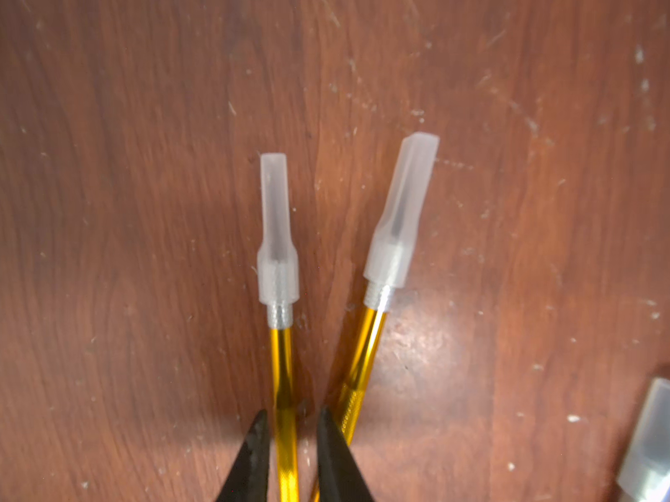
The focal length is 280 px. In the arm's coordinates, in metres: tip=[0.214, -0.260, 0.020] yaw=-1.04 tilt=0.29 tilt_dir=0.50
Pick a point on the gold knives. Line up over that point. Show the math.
Gold knives: at (284, 382)
Spot straight below the gripper: (295, 402)
Gap right in the image ~ -0.004 m
Gap up in the image ~ 0.011 m
Image right, in the arm's axes = (cos(yaw), sin(yaw)) = (cos(-1.04), sin(-1.04)) = (0.506, -0.862)
Image up, in the arm's axes = (-sin(yaw), cos(yaw)) = (0.862, 0.506)
Move = gap right * image right + gap up * image up = -0.004 * (0.506, -0.862) + 0.011 * (0.862, 0.506) = (0.007, 0.009) m
Goal = tip + move = (0.214, -0.260) + (0.007, 0.009) = (0.221, -0.251) m
Distance to move = sqrt(0.007**2 + 0.009**2) = 0.011 m
Lined up already (within 0.02 m)? 0.011 < 0.02, so yes
